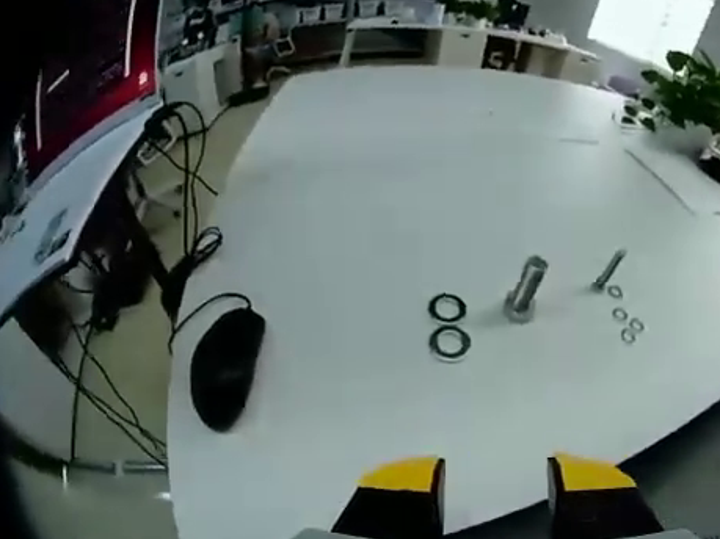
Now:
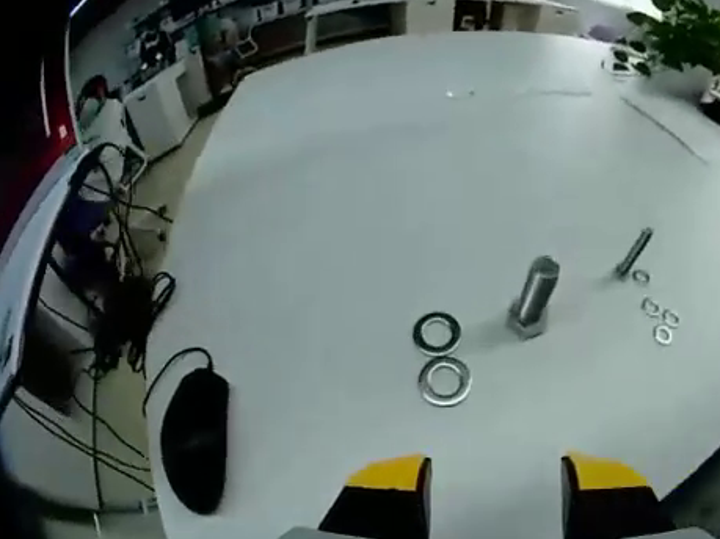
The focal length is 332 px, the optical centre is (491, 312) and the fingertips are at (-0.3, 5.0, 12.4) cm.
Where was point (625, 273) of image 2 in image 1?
[601, 286]
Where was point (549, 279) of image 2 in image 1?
[539, 272]
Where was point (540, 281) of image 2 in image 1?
[532, 273]
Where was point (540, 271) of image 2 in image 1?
[532, 266]
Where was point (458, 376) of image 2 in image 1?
[461, 341]
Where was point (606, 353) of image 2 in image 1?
[579, 343]
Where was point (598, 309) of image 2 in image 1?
[577, 310]
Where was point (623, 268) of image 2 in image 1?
[600, 282]
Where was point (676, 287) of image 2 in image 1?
[646, 303]
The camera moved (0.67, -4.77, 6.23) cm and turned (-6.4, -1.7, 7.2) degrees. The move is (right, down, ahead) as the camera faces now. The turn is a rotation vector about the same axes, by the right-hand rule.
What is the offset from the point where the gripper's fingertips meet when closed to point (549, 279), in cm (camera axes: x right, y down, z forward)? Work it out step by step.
Same point in image 1: (539, 272)
Lens distortion: small
Without the rotation = (539, 272) rotated by (6.4, 1.7, -7.2) degrees = (542, 227)
Disparity in y = 227 - 279 = -52 px
Pixels from centre = 227 - 312 = -85 px
Depth = (focal length * move down - pixels from centre * move ahead) / disparity = (332 * (-4.77) - (-85) * 6.23) / (-52) = (-1583.64 - (-529.55)) / (-52) = -1054.09 / (-52) = 20.3 cm
Right of the camera = (x - centre x) * depth / focal length = (549 - 491) * 20.3 / 332 = 3.5 cm
Down from the camera = (y - centre y) * depth / focal length = (279 - 312) * 20.3 / 332 = -2.0 cm
From the fingertips = (right, down, depth) - fingertips = (3.5, -2.0, 20.3) - (-0.3, 5.0, 12.4) = (3.8, -7.0, 7.9) cm
Is that point where the fingertips would close? no
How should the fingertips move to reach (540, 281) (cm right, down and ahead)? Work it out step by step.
Same point in image 1: (532, 273)
Lens distortion: small
Without the rotation = (532, 273) rotated by (6.4, 1.7, -7.2) degrees = (535, 229)
Disparity in y = 229 - 281 = -52 px
Pixels from centre = 229 - 312 = -83 px
Depth = (focal length * move down - pixels from centre * move ahead) / disparity = (332 * (-4.77) - (-83) * 6.23) / (-52) = (-1583.64 - (-517.09)) / (-52) = -1066.55 / (-52) = 20.5 cm
Right of the camera = (x - centre x) * depth / focal length = (540 - 491) * 20.5 / 332 = 3.0 cm
Down from the camera = (y - centre y) * depth / focal length = (281 - 312) * 20.5 / 332 = -1.9 cm
From the fingertips = (right, down, depth) - fingertips = (3.0, -1.9, 20.5) - (-0.3, 5.0, 12.4) = (3.3, -6.9, 8.1) cm
Is that point where the fingertips would close? no
